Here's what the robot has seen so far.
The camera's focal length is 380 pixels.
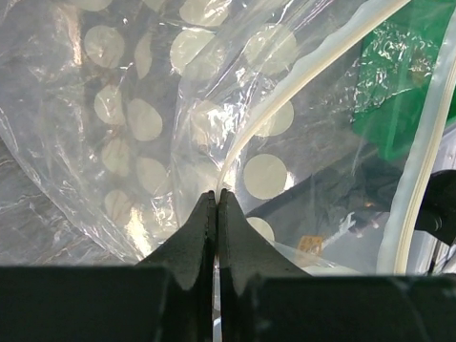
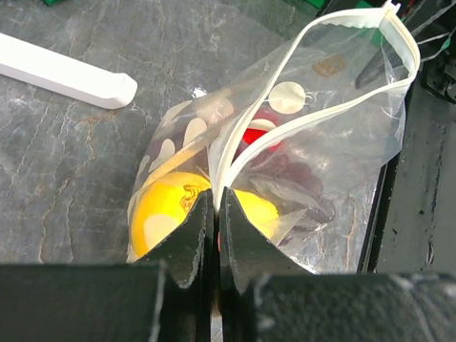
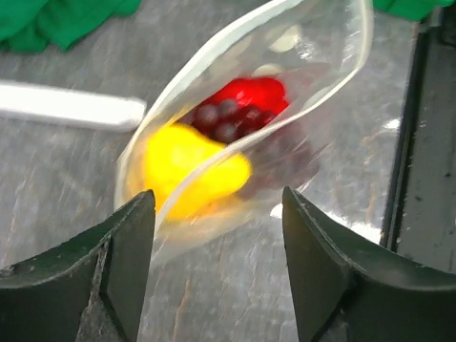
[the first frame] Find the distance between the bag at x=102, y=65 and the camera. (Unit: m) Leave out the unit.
0.263
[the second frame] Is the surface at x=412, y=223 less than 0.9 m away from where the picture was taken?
yes
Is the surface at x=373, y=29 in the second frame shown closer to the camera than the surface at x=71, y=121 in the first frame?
yes
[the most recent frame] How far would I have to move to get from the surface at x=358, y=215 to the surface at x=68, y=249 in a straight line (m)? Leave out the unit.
0.376
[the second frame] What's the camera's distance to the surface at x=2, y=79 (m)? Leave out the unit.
0.328
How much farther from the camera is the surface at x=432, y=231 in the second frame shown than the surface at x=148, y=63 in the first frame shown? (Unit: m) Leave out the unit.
0.172
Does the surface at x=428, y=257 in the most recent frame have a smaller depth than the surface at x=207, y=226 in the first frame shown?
no
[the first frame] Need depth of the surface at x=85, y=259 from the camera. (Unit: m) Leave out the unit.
0.322
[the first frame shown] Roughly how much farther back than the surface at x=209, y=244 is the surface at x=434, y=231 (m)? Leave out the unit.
0.374
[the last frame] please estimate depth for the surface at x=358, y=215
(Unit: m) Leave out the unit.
0.418
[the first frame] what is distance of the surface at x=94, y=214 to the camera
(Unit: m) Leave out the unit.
0.306
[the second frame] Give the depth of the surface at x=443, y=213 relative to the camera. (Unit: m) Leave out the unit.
0.463
